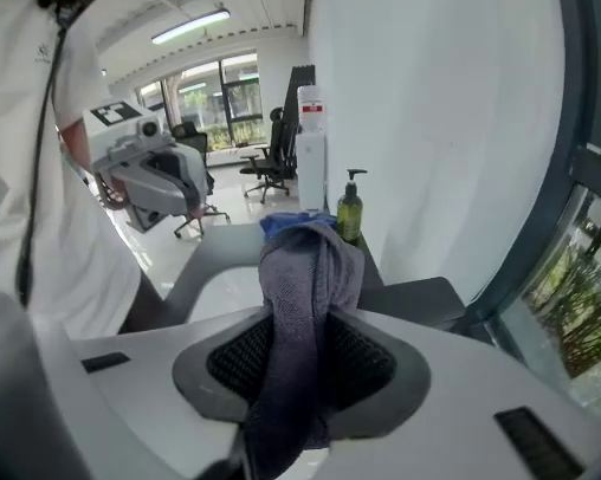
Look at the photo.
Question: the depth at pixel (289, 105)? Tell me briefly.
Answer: Depth: 1.95 metres.

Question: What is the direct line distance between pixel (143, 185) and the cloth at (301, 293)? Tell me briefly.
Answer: Approximately 0.15 metres.

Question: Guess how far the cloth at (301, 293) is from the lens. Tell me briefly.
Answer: It's roughly 0.10 metres from the lens.

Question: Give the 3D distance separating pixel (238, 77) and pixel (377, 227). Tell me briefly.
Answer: About 4.57 metres, straight-line.

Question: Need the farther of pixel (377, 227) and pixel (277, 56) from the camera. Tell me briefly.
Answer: Pixel (277, 56) is deeper.

